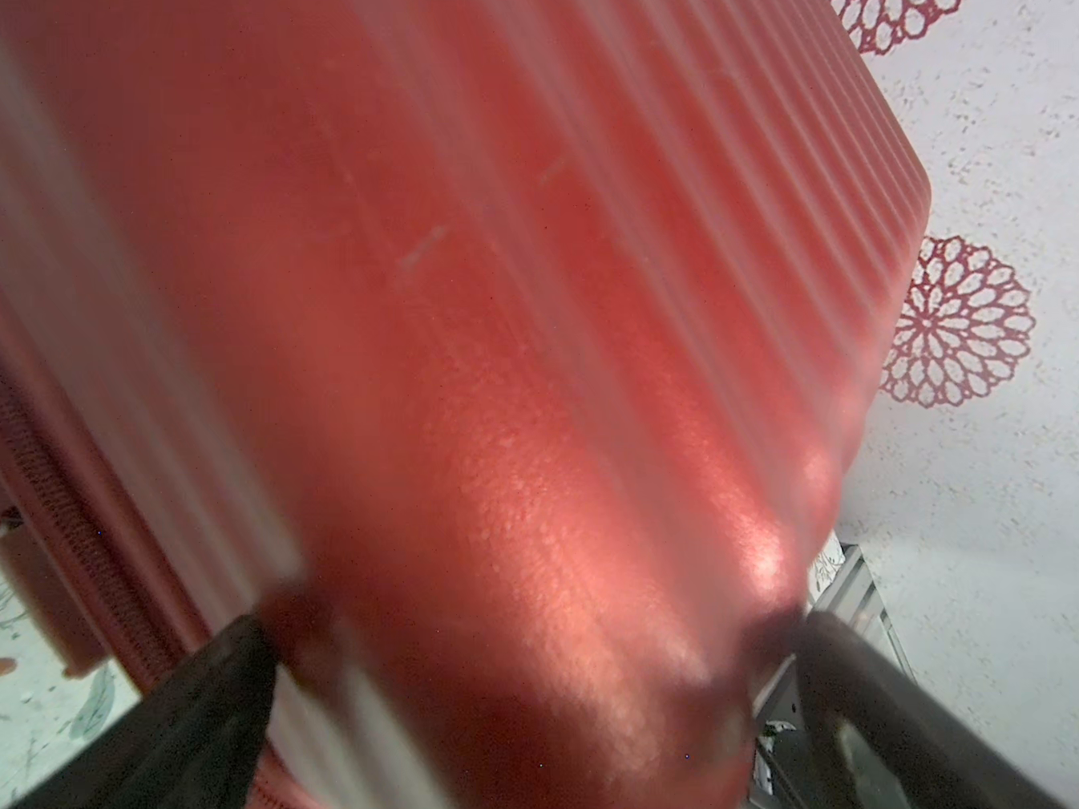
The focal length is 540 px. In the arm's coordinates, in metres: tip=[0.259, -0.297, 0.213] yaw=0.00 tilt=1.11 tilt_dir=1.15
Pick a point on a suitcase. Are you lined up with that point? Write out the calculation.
Suitcase: pixel (385, 200)
Going straight down, the gripper lands at: (549, 639)
Gap right in the image ≈ -0.050 m
Gap up in the image ≈ 0.048 m
Image right, in the arm's axes = (cos(yaw), sin(yaw)) = (cos(0.00), sin(0.00)) = (1.000, 0.000)
Image up, in the arm's axes = (-sin(yaw), cos(yaw)) = (0.000, 1.000)
Move = gap right · image right + gap up · image up = -0.050 · (1.000, 0.000) + 0.048 · (0.000, 1.000) = (-0.050, 0.048) m
Target = tip + move = (0.259, -0.297) + (-0.050, 0.048) = (0.209, -0.249) m
Distance to move = √((-0.050)² + 0.048²) = 0.069 m
Lined up (within 0.02 m)? 0.069 ≥ 0.02, so no
